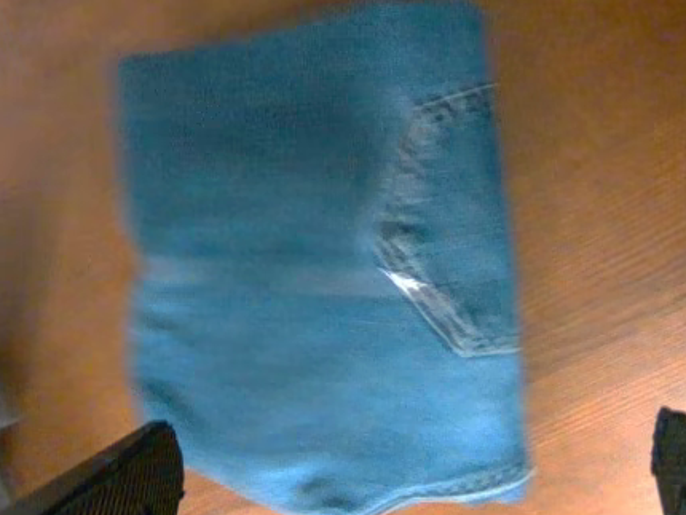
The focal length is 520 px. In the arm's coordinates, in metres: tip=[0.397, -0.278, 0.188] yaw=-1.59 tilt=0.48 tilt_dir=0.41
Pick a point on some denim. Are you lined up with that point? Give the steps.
Denim: pixel (326, 322)
Going straight down, the gripper lands at: (465, 330)
Error right in the picture ≈ -0.070 m
Error up in the picture ≈ 0.003 m
Picture right, in the arm's axes = (cos(yaw), sin(yaw)) = (cos(-1.59), sin(-1.59)) = (-0.019, -1.000)
Picture up, in the arm's axes = (-sin(yaw), cos(yaw)) = (1.000, -0.019)
Move = error right × picture right + error up × picture up = -0.070 × (-0.019, -1.000) + 0.003 × (1.000, -0.019) = (0.004, 0.070) m
New position = tip + move = (0.397, -0.278) + (0.004, 0.070) = (0.401, -0.208) m
Length of the move = √(0.004² + 0.070²) = 0.070 m
Lined up (within 0.02 m)? 0.070 ≥ 0.02, so no
